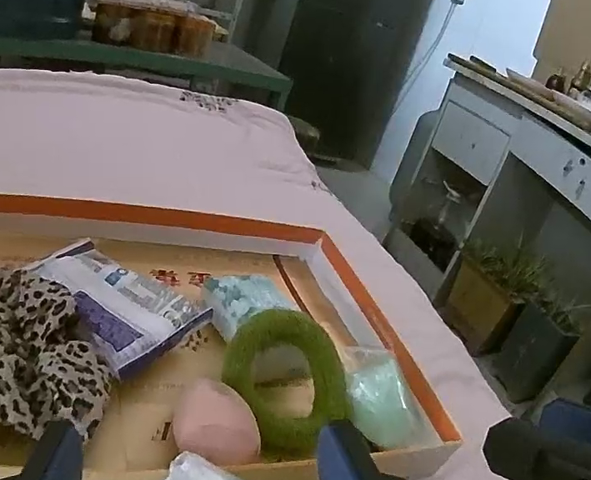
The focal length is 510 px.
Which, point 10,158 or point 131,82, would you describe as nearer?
point 10,158

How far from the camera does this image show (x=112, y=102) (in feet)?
2.176

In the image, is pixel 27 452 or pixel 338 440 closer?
pixel 338 440

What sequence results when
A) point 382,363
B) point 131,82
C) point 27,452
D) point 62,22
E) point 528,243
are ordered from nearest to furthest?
point 27,452 → point 382,363 → point 131,82 → point 62,22 → point 528,243

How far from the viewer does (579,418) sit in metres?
0.185

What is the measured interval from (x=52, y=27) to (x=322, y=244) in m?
0.970

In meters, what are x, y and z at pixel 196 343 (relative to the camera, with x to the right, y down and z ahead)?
(-0.060, 0.063, 0.301)

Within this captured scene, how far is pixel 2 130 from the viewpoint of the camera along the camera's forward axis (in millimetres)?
495

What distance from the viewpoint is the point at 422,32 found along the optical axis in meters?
2.432

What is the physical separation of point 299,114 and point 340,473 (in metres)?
2.372

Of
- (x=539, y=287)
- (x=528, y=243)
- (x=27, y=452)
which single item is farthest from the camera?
(x=528, y=243)

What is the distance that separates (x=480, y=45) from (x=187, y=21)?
1525 mm

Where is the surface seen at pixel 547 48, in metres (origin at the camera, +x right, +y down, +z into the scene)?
(1.035, -0.779, 1.784)

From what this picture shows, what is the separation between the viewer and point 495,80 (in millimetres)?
1408

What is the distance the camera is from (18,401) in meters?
0.185

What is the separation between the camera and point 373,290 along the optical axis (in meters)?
0.462

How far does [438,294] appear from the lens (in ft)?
5.231

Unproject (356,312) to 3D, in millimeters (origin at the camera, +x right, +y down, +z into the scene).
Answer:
(46, 54, 382)

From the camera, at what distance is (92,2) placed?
3.551 feet

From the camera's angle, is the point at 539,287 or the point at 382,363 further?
the point at 539,287

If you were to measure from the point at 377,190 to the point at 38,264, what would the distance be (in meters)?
2.353

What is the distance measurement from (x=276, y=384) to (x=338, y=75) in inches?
89.20

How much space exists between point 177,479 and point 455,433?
0.586ft
